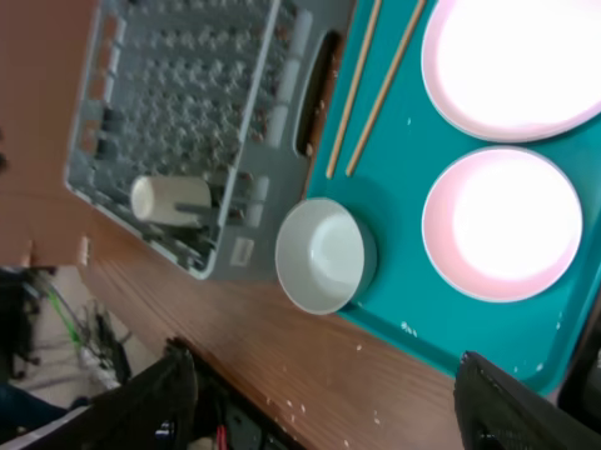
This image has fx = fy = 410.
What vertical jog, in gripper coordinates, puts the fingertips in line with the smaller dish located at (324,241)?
14.7 cm down.
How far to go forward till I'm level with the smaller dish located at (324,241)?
About 35.3 cm.
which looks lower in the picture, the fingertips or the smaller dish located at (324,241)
The fingertips.
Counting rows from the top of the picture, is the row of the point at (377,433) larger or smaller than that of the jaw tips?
Larger.
